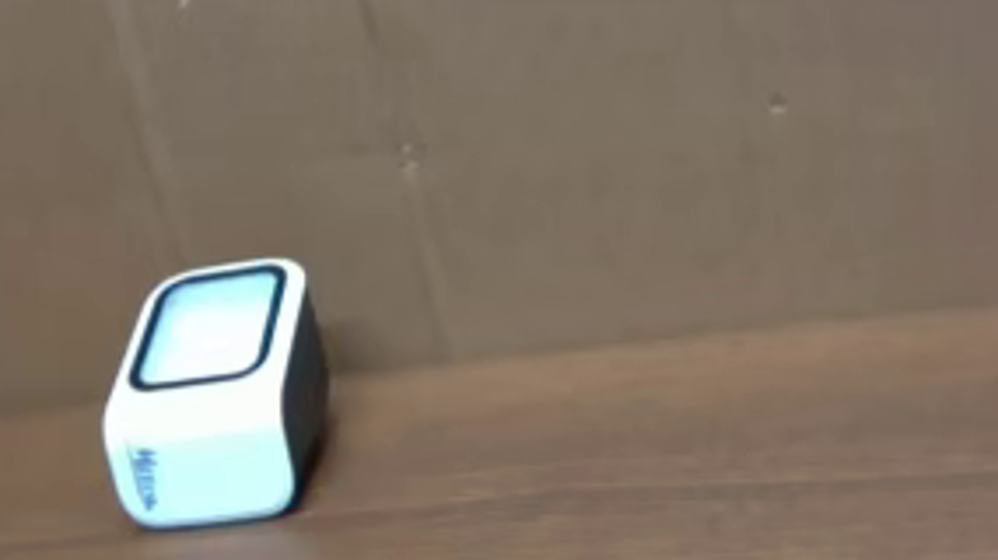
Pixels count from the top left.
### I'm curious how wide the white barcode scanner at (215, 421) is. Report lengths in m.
roughly 0.111 m

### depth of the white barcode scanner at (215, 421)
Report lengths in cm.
roughly 51.8 cm

